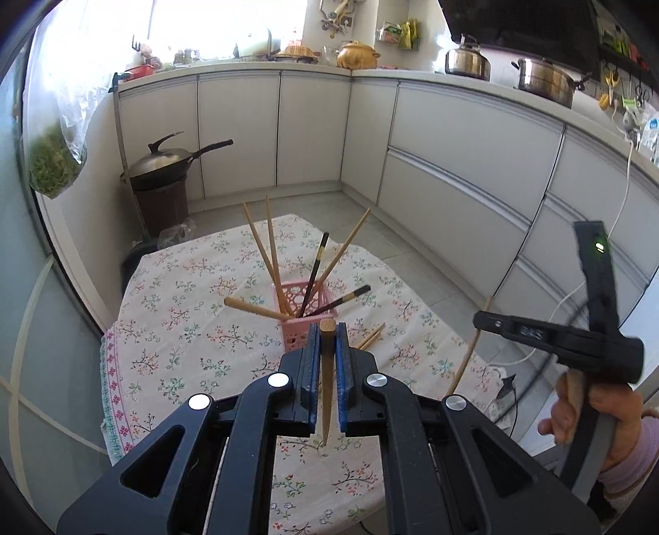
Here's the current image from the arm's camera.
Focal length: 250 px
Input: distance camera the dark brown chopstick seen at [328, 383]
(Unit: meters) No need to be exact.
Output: about 0.13 meters
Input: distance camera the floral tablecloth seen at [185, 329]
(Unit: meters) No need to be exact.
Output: about 0.39 meters
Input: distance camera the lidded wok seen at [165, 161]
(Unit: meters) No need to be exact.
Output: about 0.75 meters
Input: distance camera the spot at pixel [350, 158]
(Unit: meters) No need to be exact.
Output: about 1.35 meters
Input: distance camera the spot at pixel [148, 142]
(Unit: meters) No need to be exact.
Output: about 0.84 meters
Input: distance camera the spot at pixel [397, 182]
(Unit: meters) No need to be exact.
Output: about 1.08 meters
